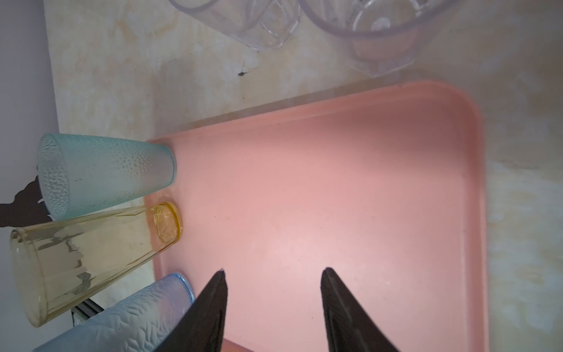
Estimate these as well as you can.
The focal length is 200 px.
What is the projected distance from the fingertips to the salmon tray located at (349, 183) along the approach direction (centimeters)? Use a full sentence.

Ignoring sideways offset, the salmon tray located at (349, 183) is ahead of the fingertips along the approach axis by 8.5 cm.

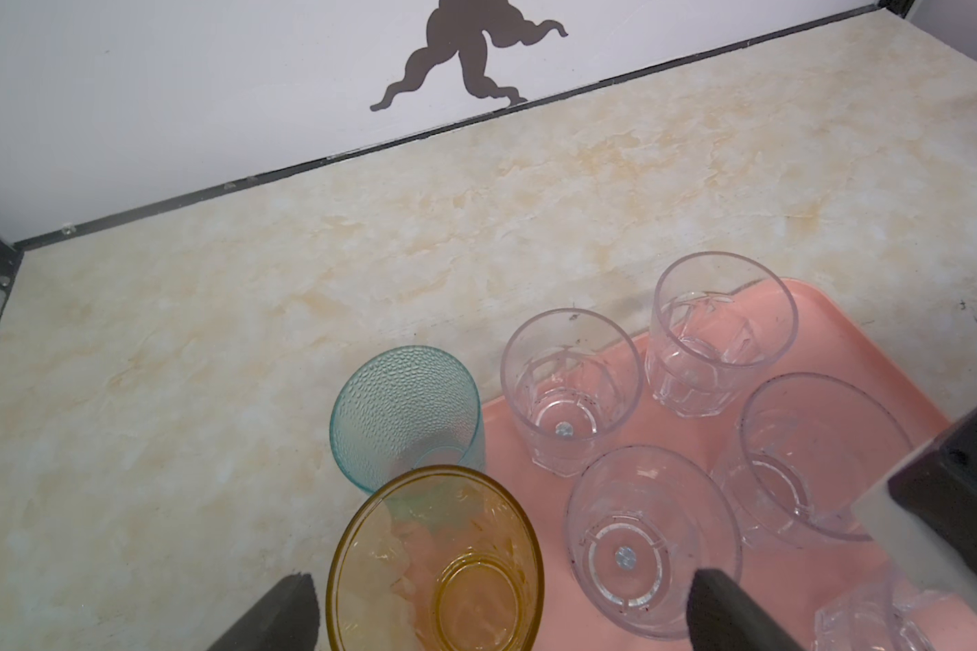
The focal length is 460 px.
What is the projected distance from the fingertips to the amber tumbler located at (437, 595) along the approach direction (centimeters)? Use a full sentence.

Ignoring sideways offset, the amber tumbler located at (437, 595) is ahead of the fingertips along the approach axis by 13.2 cm.

